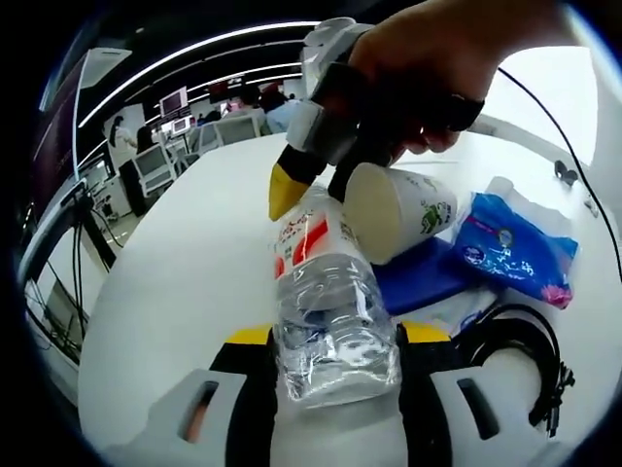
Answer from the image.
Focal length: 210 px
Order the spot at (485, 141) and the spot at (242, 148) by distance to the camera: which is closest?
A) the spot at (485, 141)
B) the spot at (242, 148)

B

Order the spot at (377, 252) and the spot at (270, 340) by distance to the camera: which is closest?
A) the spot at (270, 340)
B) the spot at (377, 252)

A

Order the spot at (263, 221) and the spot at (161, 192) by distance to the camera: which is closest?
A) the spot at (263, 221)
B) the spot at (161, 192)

A

